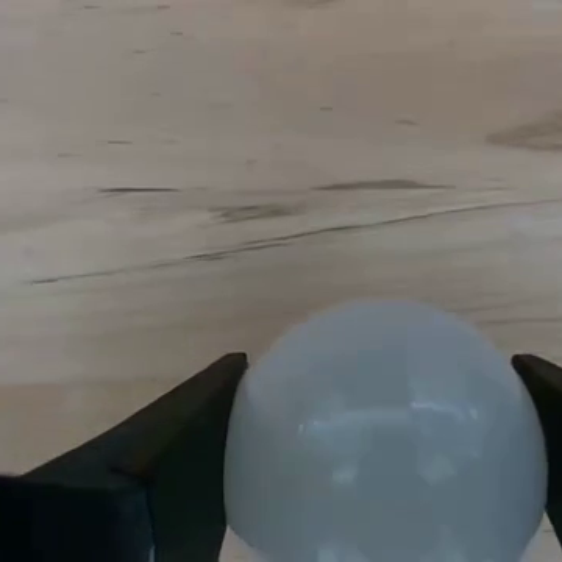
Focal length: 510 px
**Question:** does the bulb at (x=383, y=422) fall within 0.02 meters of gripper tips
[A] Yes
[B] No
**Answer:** B

